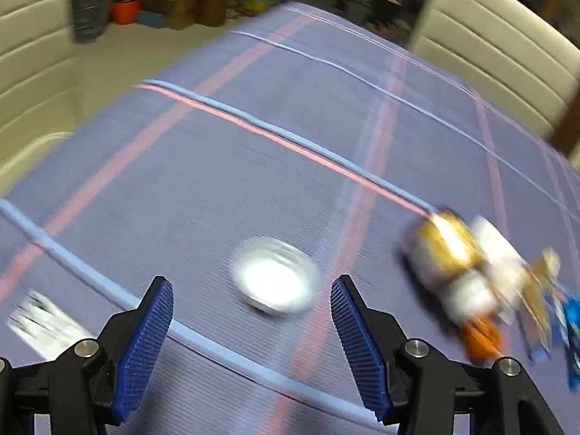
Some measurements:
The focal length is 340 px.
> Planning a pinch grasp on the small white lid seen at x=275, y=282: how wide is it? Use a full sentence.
For the small white lid seen at x=275, y=282, the width is 5.2 cm.
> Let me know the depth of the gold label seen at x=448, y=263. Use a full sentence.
The estimated depth of the gold label seen at x=448, y=263 from the camera is 16.9 cm.
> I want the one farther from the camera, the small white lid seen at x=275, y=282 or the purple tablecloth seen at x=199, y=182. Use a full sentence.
When the small white lid seen at x=275, y=282 and the purple tablecloth seen at x=199, y=182 are compared by camera distance, the farther is the purple tablecloth.
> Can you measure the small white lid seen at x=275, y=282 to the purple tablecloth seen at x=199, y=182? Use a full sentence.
Taking depth into account, the small white lid seen at x=275, y=282 and the purple tablecloth seen at x=199, y=182 are 8.4 cm apart.
